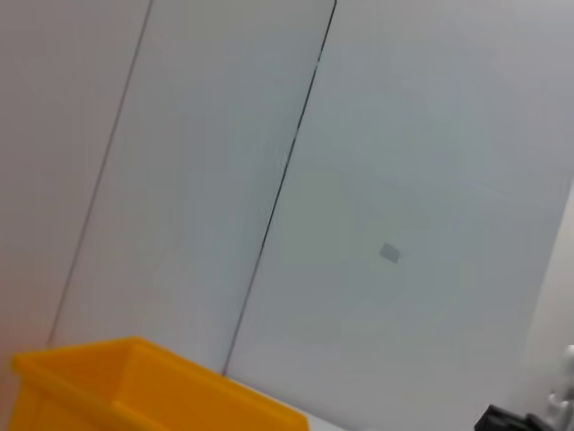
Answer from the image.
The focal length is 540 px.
Which is the closer of the two, the spot at pixel (487, 346) or the spot at pixel (158, 170)? Reply in plain English.
In the comparison between the spot at pixel (487, 346) and the spot at pixel (158, 170), the closer to the camera is the spot at pixel (158, 170).
Where along the depth axis is the spot at pixel (213, 172), counting from the camera? A rough figure will do. Reply in plain English.
The camera is separated from the spot at pixel (213, 172) by 674 millimeters.
Which one is closer up, the spot at pixel (555, 275) or the spot at pixel (136, 407)? Reply in plain English.
Of the spot at pixel (555, 275) and the spot at pixel (136, 407), the lower depth value goes to the spot at pixel (136, 407).
Is the spot at pixel (245, 399) more than 280 millimeters from where the picture was taken? (yes/no)
yes
What's the camera depth reading for the spot at pixel (491, 379)? A rough figure will do. Reply in plain English.
Relative to the camera, the spot at pixel (491, 379) sits at a depth of 752 millimeters.
In the actual world, the spot at pixel (245, 399) is how far from the spot at pixel (213, 172)? A rough figure will do. Reply in plain English.
A string stretched from the spot at pixel (245, 399) to the spot at pixel (213, 172) would measure 304 millimeters.
I'd like to know the distance between the spot at pixel (487, 346) and the spot at pixel (555, 275). A rough figure will do. Reply in plain English.
distance from the spot at pixel (487, 346) to the spot at pixel (555, 275) is roughly 1889 millimeters
